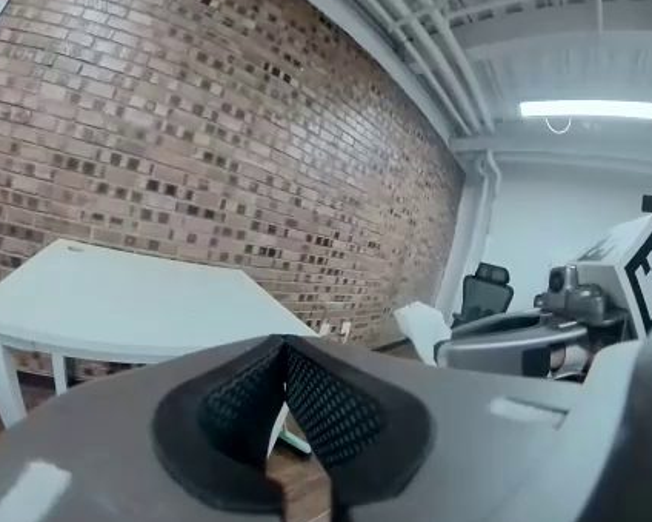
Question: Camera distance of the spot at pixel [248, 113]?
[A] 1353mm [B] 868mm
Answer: B

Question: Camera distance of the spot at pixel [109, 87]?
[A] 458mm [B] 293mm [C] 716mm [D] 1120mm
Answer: A

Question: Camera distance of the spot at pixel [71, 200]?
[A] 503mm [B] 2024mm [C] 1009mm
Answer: A

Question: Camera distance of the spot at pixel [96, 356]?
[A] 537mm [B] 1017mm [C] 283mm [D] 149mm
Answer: C

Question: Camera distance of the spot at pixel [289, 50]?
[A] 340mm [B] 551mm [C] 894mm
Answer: C

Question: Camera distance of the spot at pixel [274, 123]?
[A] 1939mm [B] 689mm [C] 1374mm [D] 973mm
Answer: D

